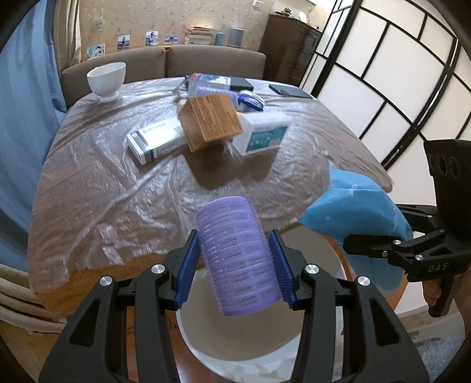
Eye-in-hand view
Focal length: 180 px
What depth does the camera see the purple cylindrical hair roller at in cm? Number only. 9.1
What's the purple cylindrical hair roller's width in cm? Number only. 3.9
